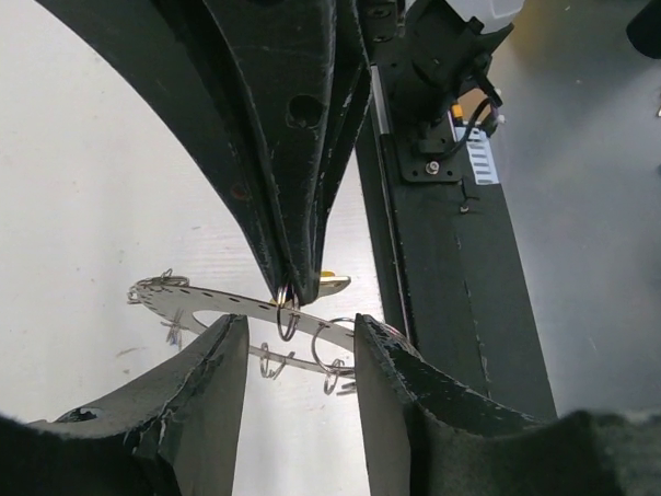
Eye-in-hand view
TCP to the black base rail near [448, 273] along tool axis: 22.1 cm
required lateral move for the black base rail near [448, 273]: right
